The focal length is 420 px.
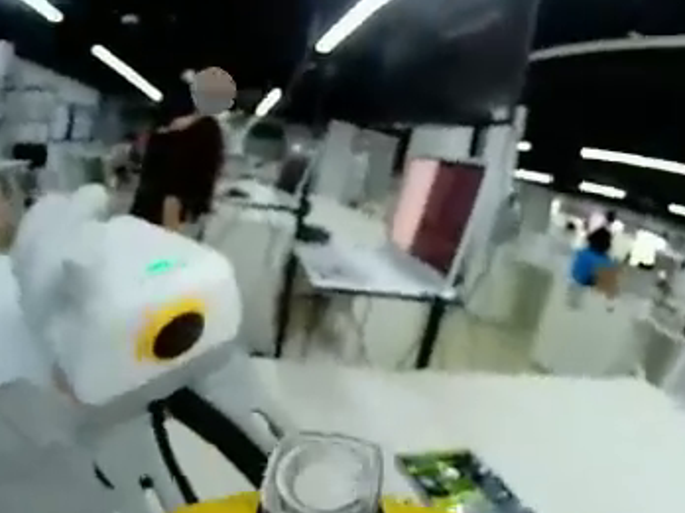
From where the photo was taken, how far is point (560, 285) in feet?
8.648

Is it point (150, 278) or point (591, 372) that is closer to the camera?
point (150, 278)

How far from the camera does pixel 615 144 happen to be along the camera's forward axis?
3.651 m

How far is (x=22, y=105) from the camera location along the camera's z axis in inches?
120.19

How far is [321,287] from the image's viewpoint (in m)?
0.654

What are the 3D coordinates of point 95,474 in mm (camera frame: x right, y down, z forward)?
(-97, 83, 125)

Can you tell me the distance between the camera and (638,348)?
6.730 ft

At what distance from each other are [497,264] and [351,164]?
5.846 ft

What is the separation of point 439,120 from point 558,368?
7.858ft

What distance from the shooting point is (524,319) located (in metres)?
3.177

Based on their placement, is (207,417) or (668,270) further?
(668,270)

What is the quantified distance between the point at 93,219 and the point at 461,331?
130.06 inches

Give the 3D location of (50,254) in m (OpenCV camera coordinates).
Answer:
(-0.099, -0.004, 0.116)

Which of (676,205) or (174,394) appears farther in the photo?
(676,205)

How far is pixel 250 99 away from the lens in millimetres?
3944

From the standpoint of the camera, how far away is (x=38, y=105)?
3181mm

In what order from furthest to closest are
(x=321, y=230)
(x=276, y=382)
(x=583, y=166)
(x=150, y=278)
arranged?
1. (x=583, y=166)
2. (x=321, y=230)
3. (x=276, y=382)
4. (x=150, y=278)

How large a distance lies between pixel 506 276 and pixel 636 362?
1.489 meters

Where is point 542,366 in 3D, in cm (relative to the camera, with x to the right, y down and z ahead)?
(142.7, 74.4, 263.4)

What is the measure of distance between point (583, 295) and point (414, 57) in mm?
2206

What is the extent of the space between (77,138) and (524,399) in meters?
4.536

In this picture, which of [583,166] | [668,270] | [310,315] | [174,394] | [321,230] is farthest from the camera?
[583,166]

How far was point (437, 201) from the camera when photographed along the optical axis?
0.825 metres
